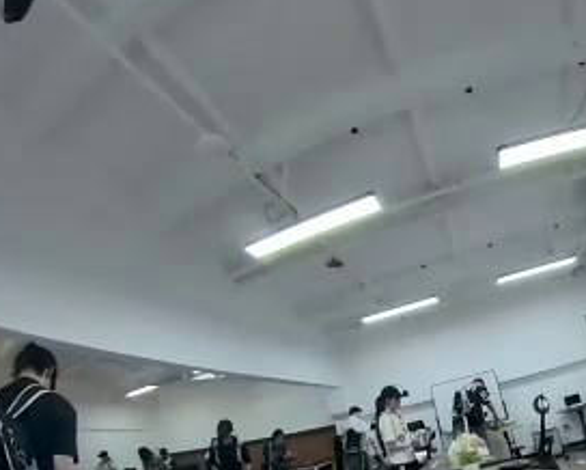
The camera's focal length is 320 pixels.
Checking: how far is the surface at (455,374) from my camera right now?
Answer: 4.81 m
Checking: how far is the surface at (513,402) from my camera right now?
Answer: 4.06 m
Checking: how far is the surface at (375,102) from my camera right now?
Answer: 2.77 m
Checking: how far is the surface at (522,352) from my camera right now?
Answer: 4.34 m
